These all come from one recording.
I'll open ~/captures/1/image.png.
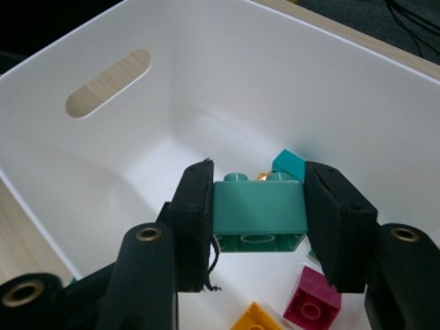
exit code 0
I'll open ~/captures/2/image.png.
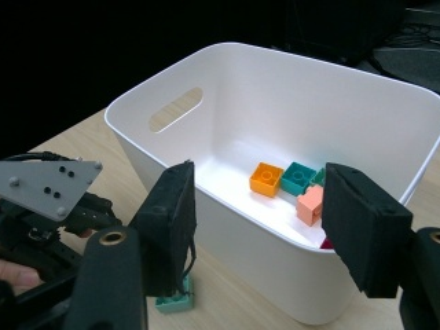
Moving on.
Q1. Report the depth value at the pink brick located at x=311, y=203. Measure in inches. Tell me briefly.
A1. It's 12.1 inches away.

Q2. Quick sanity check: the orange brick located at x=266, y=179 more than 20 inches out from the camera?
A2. no

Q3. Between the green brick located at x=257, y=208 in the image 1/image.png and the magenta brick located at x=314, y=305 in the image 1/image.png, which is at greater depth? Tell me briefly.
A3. The magenta brick, it's more distant.

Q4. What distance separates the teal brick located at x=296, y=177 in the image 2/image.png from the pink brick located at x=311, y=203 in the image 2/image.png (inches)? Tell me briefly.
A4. 2.1 inches or so.

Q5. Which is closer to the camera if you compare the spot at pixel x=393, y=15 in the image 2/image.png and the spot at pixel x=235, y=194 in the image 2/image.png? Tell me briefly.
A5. Going with the spot at pixel x=235, y=194 in the image 2/image.png.

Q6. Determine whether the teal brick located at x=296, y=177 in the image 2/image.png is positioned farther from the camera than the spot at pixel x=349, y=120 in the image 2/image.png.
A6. yes

